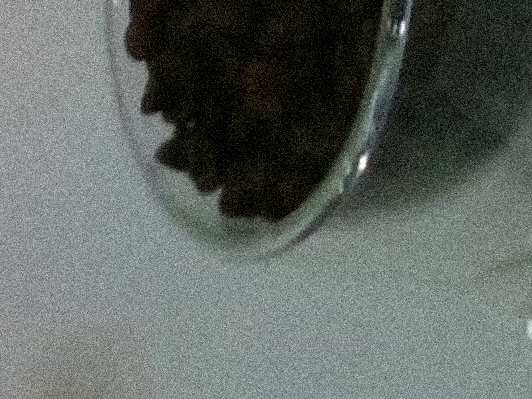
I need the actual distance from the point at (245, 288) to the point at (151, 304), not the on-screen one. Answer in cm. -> 5.6 cm
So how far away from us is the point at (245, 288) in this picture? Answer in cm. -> 33.1 cm
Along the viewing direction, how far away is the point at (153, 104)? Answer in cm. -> 21.2 cm
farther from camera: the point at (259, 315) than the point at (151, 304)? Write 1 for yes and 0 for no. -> 0
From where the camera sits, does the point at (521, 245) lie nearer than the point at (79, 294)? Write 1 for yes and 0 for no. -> 1
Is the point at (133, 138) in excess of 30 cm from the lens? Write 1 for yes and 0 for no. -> 0
